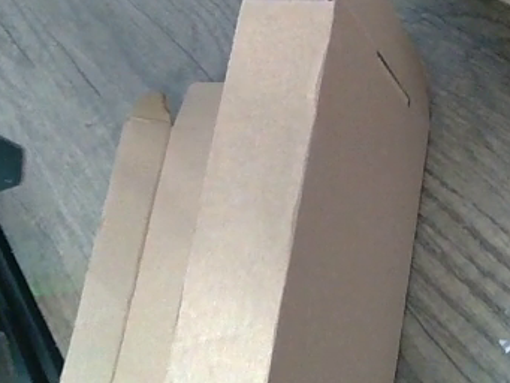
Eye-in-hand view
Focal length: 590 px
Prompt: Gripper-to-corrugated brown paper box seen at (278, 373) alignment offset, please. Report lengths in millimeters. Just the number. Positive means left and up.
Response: 0, -43

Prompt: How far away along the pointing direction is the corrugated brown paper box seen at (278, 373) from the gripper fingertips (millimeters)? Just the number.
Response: 41

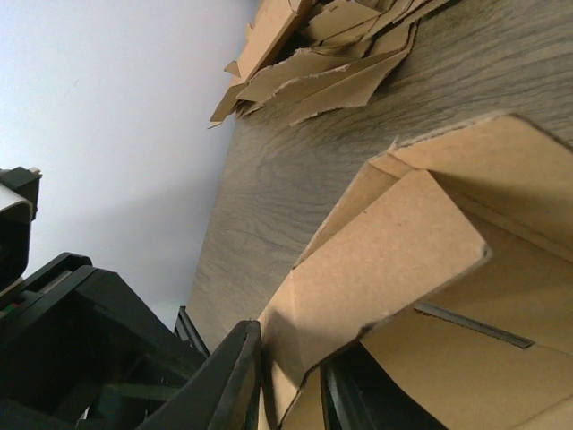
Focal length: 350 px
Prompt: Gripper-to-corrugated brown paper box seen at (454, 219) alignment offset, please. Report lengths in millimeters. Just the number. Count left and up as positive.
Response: -28, 45

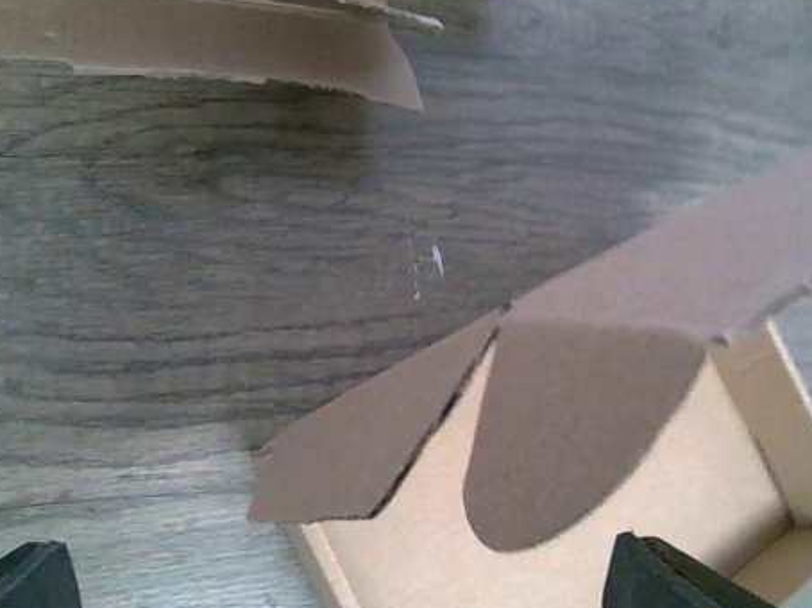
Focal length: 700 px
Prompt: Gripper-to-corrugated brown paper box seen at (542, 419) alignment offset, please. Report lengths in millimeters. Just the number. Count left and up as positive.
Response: -21, 32

